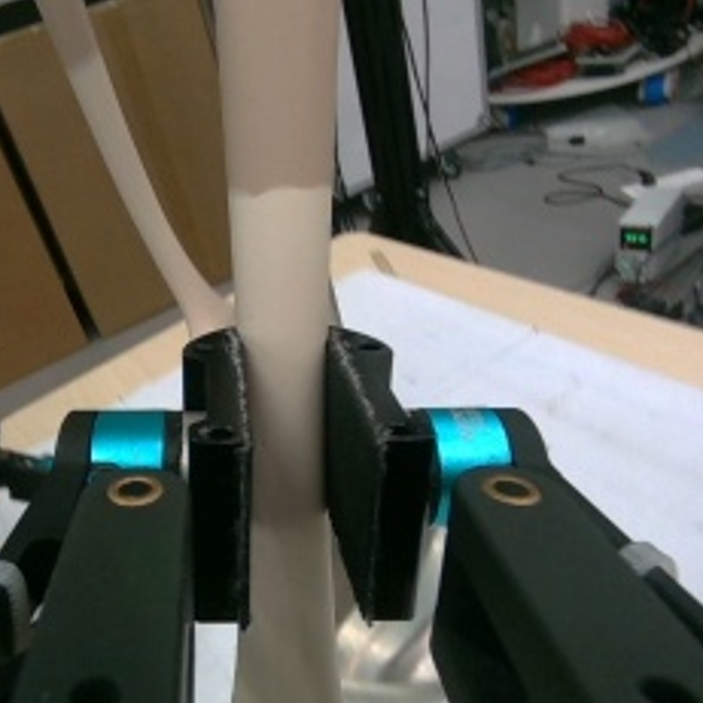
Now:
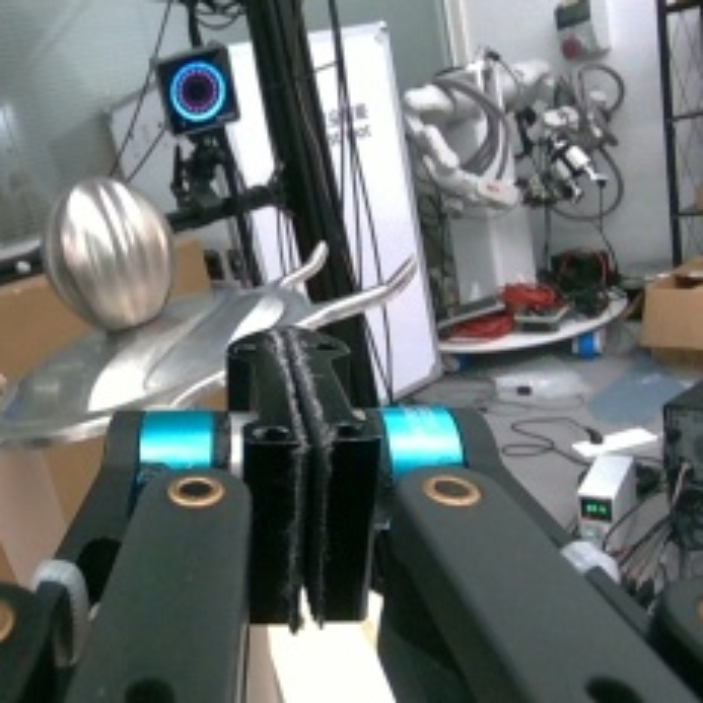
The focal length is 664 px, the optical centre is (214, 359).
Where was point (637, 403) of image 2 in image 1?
[701, 145]
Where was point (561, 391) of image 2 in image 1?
[618, 139]
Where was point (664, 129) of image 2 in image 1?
out of view
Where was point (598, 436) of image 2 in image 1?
[650, 178]
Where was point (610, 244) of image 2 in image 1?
out of view
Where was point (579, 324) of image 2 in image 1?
[650, 64]
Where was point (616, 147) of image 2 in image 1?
out of view
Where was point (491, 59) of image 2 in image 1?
out of view
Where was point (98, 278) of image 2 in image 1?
out of view
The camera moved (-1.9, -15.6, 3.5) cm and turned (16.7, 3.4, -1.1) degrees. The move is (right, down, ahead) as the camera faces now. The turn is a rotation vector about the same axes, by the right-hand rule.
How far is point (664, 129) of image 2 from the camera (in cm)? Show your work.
Same point in image 1: out of view, so can't triangulate
Depth ≈ 262.6 cm
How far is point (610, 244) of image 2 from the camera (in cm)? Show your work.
Same point in image 1: out of view, so can't triangulate
Depth ≈ 298.8 cm
